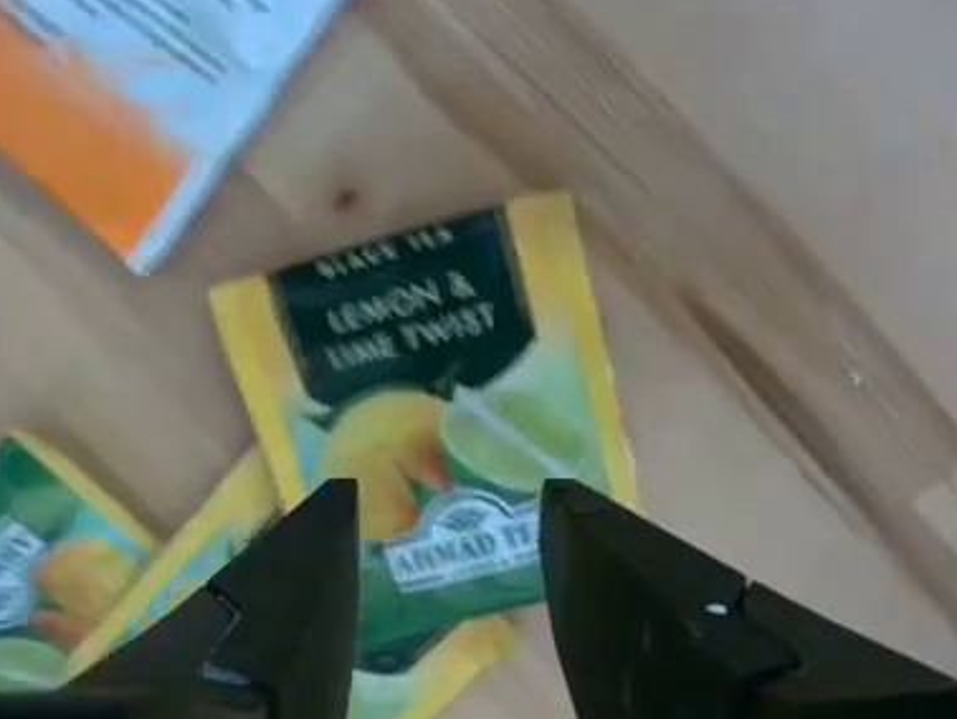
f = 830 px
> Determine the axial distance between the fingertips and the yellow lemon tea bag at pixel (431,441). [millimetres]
Close to 41 mm.
